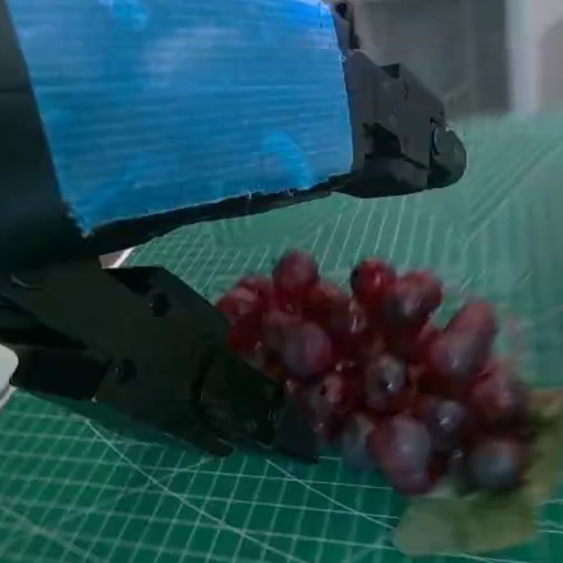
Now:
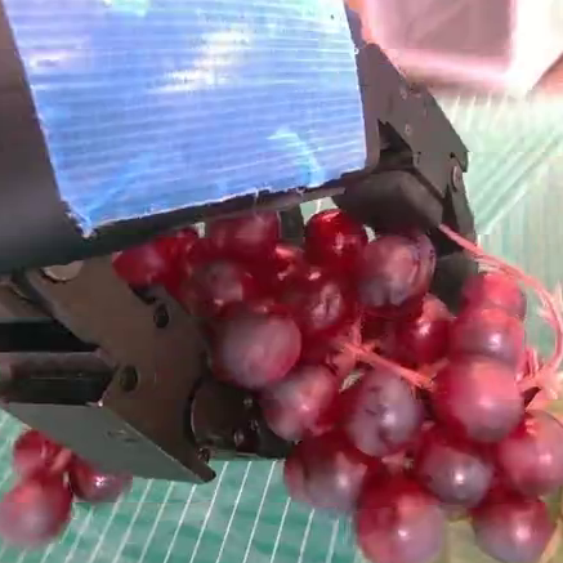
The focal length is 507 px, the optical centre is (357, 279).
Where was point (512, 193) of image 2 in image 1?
[513, 189]
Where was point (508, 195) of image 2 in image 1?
[510, 190]
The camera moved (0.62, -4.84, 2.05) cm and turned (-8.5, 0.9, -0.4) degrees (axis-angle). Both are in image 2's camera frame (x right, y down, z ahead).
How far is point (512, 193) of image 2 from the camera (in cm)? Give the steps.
Match in image 1: (513, 189)
Lens distortion: small
With the camera's turn undone = (513, 189) rotated by (8.5, -0.9, 0.4) degrees = (511, 110)
Shift in y = 110 - 193 = -83 px
Pixels from centre = 110 - 279 = -169 px
Depth = (focal length × move down - pixels from centre × move ahead) / shift = (507 × (-4.84) - (-169) × 2.05) / (-83) = (-2453.88 - (-346.45)) / (-83) = -2107.43 / (-83) = 25.4 cm
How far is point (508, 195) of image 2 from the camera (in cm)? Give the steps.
Match in image 1: (510, 190)
Lens distortion: small
With the camera's turn undone = (510, 190) rotated by (8.5, -0.9, 0.4) degrees = (508, 112)
Shift in y = 112 - 195 = -83 px
Pixels from centre = 112 - 279 = -167 px
Depth = (focal length × move down - pixels from centre × move ahead) / shift = (507 × (-4.84) - (-167) × 2.05) / (-83) = (-2453.88 - (-342.35)) / (-83) = -2111.53 / (-83) = 25.4 cm
